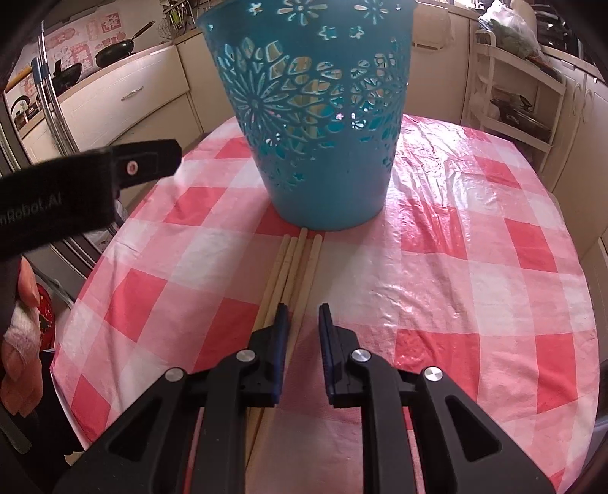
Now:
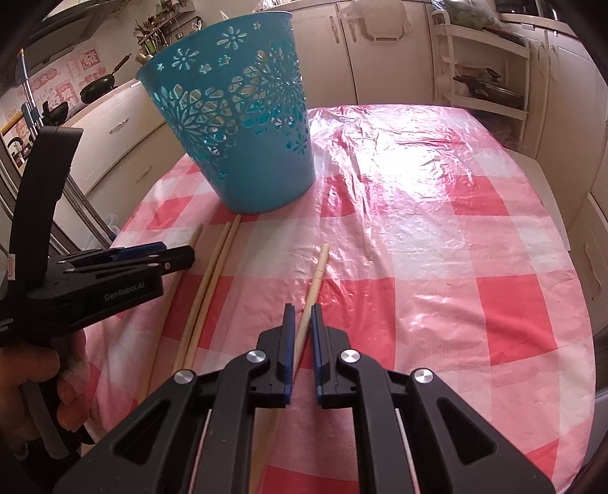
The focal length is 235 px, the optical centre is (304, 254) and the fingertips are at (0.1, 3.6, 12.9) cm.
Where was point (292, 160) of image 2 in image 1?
[378, 177]
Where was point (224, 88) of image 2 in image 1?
[344, 69]
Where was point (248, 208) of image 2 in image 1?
[313, 223]
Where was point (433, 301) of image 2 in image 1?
[505, 357]
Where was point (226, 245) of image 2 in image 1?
[291, 268]
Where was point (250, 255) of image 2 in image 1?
[321, 288]
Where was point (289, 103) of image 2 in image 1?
[399, 112]
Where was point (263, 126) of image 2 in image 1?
[371, 132]
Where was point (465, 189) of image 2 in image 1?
[525, 239]
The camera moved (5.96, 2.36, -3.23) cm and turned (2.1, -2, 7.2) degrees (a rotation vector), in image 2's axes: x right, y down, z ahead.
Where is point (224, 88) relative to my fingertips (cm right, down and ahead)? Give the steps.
Same point in image 1: (344, 69)
Lens distortion: too large to triangulate
Estimated depth ≈ 11.2 cm
Right of the camera ≈ -5.0 cm
Down from the camera ≈ -10.3 cm
Offset = (right, down, depth) - fingertips = (-5.0, -10.3, 11.2) - (0.1, 3.6, 12.9) = (-5.1, -13.9, -1.7) cm
Is that point where the fingertips would close? no
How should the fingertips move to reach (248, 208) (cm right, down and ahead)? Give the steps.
Same point in image 1: (313, 223)
Lens distortion: small
With the camera's turn undone = (313, 223) rotated by (-2.1, 2, -7.2) degrees = (318, 230)
Shift in x = 318 - 248 = 70 px
Pixels from centre = 318 - 304 = 14 px
Depth = (focal length * move right - pixels from centre * move ahead) / shift = (235 * 5.96 - 14 * (-3.23)) / 70 = (1400.6 - (-45.22)) / 70 = 1445.82 / 70 = 20.7 cm
Right of the camera ≈ -5.1 cm
Down from the camera ≈ -4.2 cm
Offset = (right, down, depth) - fingertips = (-5.1, -4.2, 20.7) - (0.1, 3.6, 12.9) = (-5.2, -7.8, 7.8) cm
Is that point where the fingertips would close? no
